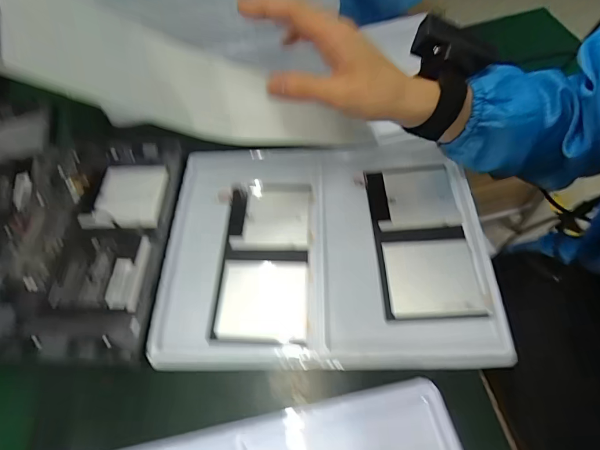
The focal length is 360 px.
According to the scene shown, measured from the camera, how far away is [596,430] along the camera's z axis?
0.29m

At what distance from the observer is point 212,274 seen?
379 millimetres

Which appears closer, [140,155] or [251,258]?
[251,258]

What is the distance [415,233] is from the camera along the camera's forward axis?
375mm

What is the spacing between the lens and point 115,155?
1.443 feet

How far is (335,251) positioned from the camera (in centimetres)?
37.0

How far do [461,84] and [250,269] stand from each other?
0.869 ft

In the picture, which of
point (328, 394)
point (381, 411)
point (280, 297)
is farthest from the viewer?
point (280, 297)

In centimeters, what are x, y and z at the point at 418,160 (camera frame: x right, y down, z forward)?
(13.9, -7.6, 42.8)

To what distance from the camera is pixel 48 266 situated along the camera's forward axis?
1.205 feet

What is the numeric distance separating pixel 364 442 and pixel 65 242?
0.34 metres

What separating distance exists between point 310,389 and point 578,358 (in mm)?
236

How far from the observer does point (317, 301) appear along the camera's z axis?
347 millimetres

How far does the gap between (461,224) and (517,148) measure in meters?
0.09

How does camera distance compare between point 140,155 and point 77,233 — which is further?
point 140,155

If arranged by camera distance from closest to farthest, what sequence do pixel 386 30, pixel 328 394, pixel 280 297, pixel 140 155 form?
pixel 328 394 < pixel 280 297 < pixel 140 155 < pixel 386 30

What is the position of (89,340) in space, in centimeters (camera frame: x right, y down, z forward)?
(-18.8, 10.3, 32.4)

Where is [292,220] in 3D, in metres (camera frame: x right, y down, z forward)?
(-0.008, -0.005, 0.398)

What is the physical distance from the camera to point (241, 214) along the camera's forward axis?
65.4cm

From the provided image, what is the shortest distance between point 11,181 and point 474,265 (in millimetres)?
554

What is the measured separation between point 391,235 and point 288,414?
0.20m

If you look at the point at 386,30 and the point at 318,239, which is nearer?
the point at 318,239

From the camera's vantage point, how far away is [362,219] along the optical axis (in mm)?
389
